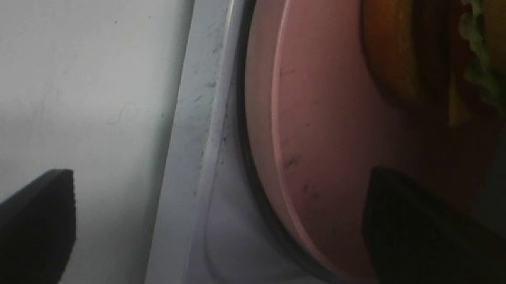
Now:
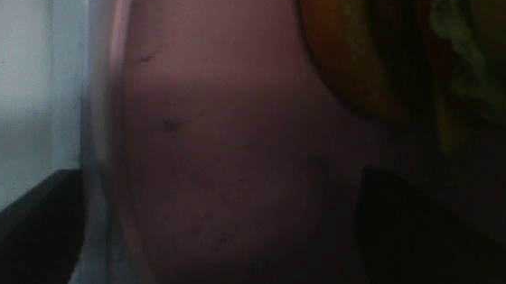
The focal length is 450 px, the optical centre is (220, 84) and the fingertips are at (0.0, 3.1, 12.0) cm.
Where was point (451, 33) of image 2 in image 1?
[469, 37]
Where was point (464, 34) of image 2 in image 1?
[478, 40]
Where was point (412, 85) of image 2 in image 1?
[432, 75]
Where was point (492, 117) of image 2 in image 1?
[486, 100]
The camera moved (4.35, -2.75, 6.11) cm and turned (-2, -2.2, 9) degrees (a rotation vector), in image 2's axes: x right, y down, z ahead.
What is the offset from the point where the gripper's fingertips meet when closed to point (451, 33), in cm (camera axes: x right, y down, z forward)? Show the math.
In image 1: (469, 37)
Lens distortion: small
Without the rotation = (469, 37) rotated by (2, 2.2, -9) degrees = (481, -21)
Parallax in y = -21 - 33 = -54 px
Pixels from centre = -21 - 84 = -105 px
Depth = (focal length · move down - pixels from centre · move ahead) / parallax = (450 · (-2.75) - (-105) · 6.11) / (-54) = (-1237.5 - (-641.55)) / (-54) = -595.95 / (-54) = 11.0 cm
Right of the camera = (x - centre x) · depth / focal length = (451 - 220) · 11.0 / 450 = 5.6 cm
Down from the camera = (y - centre y) · depth / focal length = (33 - 84) · 11.0 / 450 = -1.2 cm
From the fingertips = (right, down, depth) - fingertips = (5.6, -1.2, 11.0) - (0.0, 3.1, 12.0) = (5.6, -4.3, -1.0) cm
Would closing now pinch that exact spot? no
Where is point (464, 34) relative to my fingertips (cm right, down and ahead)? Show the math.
In image 1: (478, 40)
Lens distortion: small
Without the rotation = (478, 40) rotated by (2, 2.2, -9) degrees = (491, -19)
Parallax in y = -19 - 34 = -53 px
Pixels from centre = -19 - 84 = -103 px
Depth = (focal length · move down - pixels from centre · move ahead) / parallax = (450 · (-2.75) - (-103) · 6.11) / (-53) = (-1237.5 - (-629.33)) / (-53) = -608.17 / (-53) = 11.5 cm
Right of the camera = (x - centre x) · depth / focal length = (464 - 220) · 11.5 / 450 = 6.2 cm
Down from the camera = (y - centre y) · depth / focal length = (34 - 84) · 11.5 / 450 = -1.3 cm
From the fingertips = (right, down, depth) - fingertips = (6.2, -1.3, 11.5) - (0.0, 3.1, 12.0) = (6.2, -4.4, -0.5) cm
Would closing now pinch that exact spot? no
